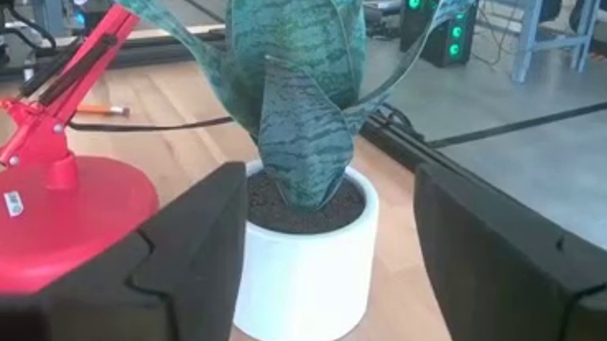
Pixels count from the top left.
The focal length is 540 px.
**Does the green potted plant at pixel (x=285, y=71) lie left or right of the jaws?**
Left.

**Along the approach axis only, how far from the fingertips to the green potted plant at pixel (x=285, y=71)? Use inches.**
4.4 in.

